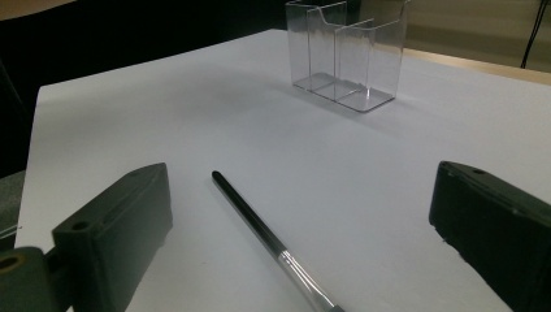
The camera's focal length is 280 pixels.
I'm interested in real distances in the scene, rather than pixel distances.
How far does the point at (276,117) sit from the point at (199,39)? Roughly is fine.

29 inches

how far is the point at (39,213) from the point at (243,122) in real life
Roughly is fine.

8 inches

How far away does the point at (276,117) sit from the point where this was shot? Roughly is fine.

12 inches

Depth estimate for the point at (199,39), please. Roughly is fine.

36 inches

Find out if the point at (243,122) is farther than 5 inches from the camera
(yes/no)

Yes

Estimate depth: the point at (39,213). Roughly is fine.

9 inches

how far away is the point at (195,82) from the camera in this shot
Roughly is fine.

17 inches

